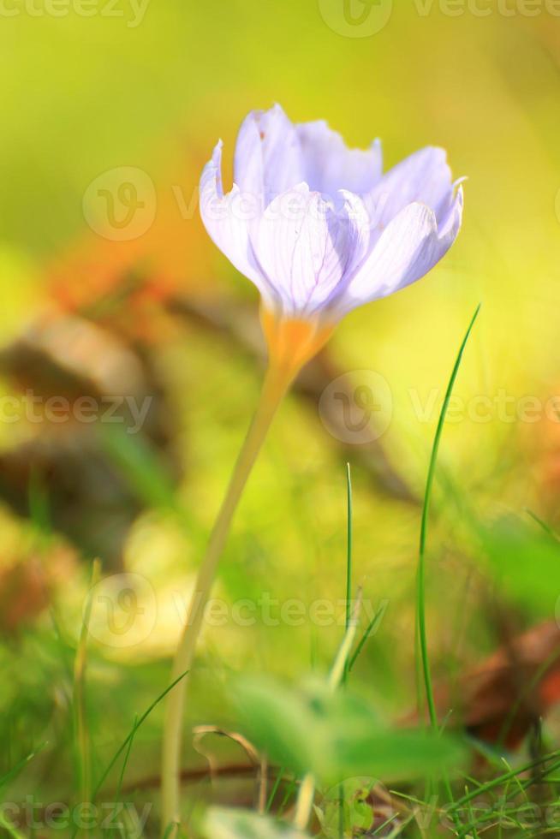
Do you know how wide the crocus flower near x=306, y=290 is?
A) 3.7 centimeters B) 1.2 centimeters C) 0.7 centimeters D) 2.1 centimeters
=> A)
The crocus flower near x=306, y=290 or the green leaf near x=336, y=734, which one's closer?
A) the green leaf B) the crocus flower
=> A)
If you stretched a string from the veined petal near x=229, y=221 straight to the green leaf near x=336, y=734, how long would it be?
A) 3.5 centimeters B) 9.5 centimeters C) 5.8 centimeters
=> B)
